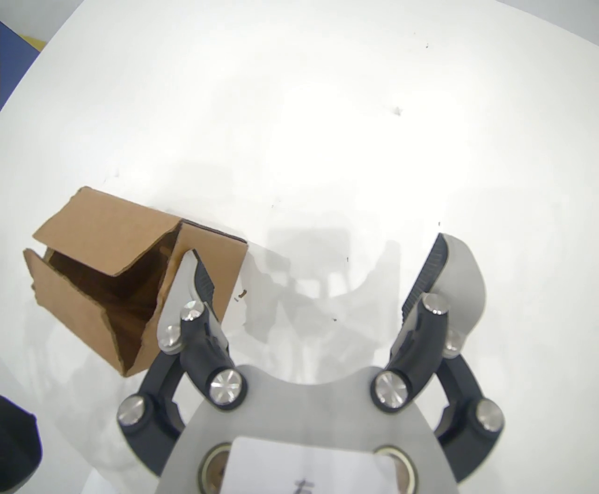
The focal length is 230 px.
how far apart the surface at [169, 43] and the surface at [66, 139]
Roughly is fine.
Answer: 17 centimetres
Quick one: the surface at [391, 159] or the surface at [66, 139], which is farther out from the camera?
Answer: The surface at [66, 139]
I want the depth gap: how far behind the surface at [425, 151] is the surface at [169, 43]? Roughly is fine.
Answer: 6 centimetres
